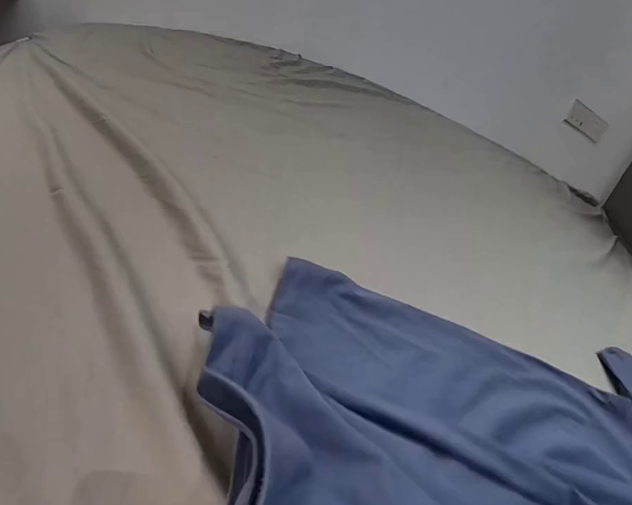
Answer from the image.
Along the camera's viewing axis, pixel (76, 286) is 27 cm out.
Along the camera's viewing axis, pixel (276, 106) is 74 cm out.
Along the camera's viewing axis, pixel (18, 177) is 35 cm out.
Along the camera's viewing axis, pixel (520, 304) is 49 cm out.
Along the camera's viewing axis, pixel (216, 247) is 35 cm out.
Along the camera's viewing axis, pixel (434, 72) is 120 cm out.
The camera sees pixel (479, 172) at a depth of 89 cm.
